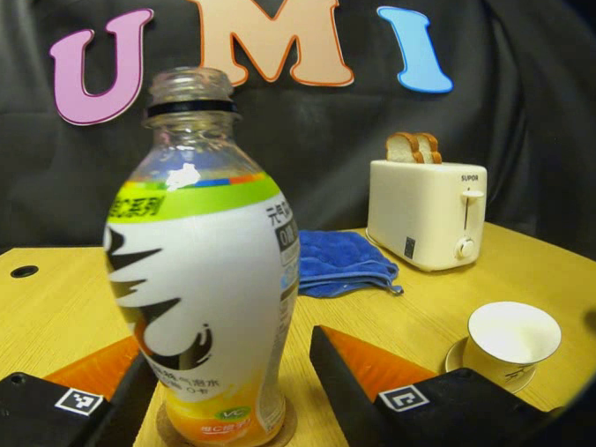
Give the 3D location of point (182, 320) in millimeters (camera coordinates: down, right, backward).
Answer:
(31, -30, -68)

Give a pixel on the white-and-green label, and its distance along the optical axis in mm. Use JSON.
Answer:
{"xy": [202, 278], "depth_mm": 66}

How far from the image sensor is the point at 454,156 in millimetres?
691

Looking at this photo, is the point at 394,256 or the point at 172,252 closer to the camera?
the point at 172,252

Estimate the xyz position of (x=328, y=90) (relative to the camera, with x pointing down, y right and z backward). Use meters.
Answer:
(-0.356, 0.087, -0.606)

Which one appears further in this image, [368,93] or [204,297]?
[368,93]

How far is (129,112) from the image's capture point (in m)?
0.524

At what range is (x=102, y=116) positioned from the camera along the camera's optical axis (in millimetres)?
512

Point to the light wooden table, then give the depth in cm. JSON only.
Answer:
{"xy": [26, 321], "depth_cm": 20.7}

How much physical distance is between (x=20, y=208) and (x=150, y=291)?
0.821 meters

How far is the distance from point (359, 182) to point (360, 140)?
0.383 ft

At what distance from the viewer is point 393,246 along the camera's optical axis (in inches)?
19.39

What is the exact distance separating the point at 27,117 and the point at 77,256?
0.474 metres

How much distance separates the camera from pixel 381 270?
0.389 meters

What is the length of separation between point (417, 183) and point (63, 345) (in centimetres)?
52.5

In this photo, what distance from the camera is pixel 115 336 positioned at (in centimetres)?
23.1

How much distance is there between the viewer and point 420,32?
23.17 inches

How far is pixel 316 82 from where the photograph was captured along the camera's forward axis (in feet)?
1.935

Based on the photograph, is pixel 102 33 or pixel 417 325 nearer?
pixel 417 325
